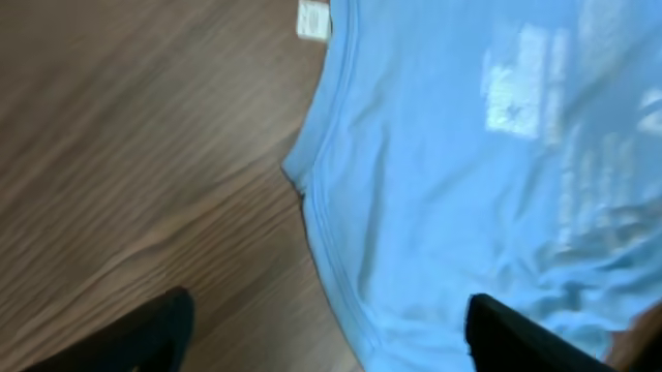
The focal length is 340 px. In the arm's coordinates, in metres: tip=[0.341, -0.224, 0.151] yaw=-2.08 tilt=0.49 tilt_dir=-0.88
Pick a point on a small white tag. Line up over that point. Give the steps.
Small white tag: at (313, 22)
Going straight down, the gripper lands at: (290, 232)
Error right in the image ≈ 0.016 m
Error up in the image ≈ 0.157 m
Image right, in the arm's axes = (cos(yaw), sin(yaw)) = (cos(-2.08), sin(-2.08)) = (-0.487, -0.873)
Image up, in the arm's axes = (-sin(yaw), cos(yaw)) = (0.873, -0.487)
Move = error right × image right + error up × image up = 0.016 × (-0.487, -0.873) + 0.157 × (0.873, -0.487) = (0.129, -0.090) m
Goal = tip + move = (0.341, -0.224) + (0.129, -0.090) = (0.470, -0.314) m
Distance to move = √(0.129² + (-0.090)²) = 0.157 m
Lined up already (within 0.02 m)? 0.157 ≥ 0.02, so no
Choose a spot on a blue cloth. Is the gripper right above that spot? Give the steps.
Blue cloth: at (474, 168)
Going straight down, the gripper lands at: (290, 232)
Error right in the image ≈ 0.152 m
Error up in the image ≈ 0.050 m
Image right, in the arm's axes = (cos(yaw), sin(yaw)) = (cos(-2.08), sin(-2.08)) = (-0.487, -0.873)
Image up, in the arm's axes = (-sin(yaw), cos(yaw)) = (0.873, -0.487)
Move = error right × image right + error up × image up = 0.152 × (-0.487, -0.873) + 0.050 × (0.873, -0.487) = (-0.030, -0.157) m
Goal = tip + move = (0.341, -0.224) + (-0.030, -0.157) = (0.311, -0.381) m
Distance to move = √((-0.030)² + (-0.157)²) = 0.160 m
Lined up (within 0.02 m)? 0.160 ≥ 0.02, so no
